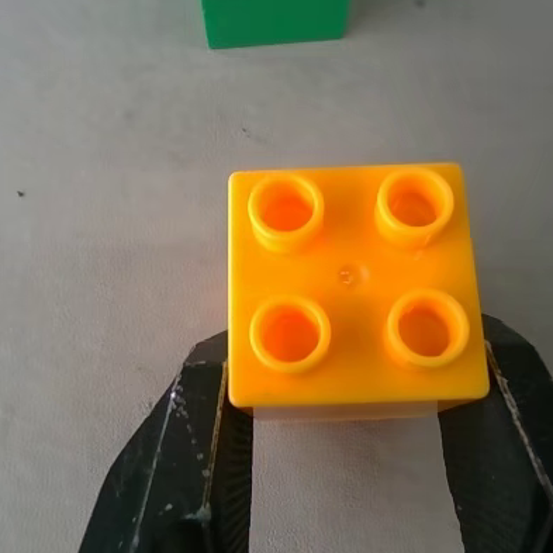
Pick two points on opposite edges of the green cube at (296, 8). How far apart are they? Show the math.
True span ≈ 3.5 cm
Edges: (201, 8), (349, 8)
Span in the image = 349 − 201 = 148 px
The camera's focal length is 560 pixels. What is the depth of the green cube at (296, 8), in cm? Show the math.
Depth = focal length × true span / span in the image = 560 × 3.5 / 148 = 13.2 cm
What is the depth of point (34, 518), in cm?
10.7
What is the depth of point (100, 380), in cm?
11.4
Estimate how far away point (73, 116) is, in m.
0.13
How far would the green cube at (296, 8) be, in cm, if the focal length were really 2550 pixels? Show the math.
Depth = focal length × true span / span in the image = 2550 × 3.5 / 148 = 60.3 cm
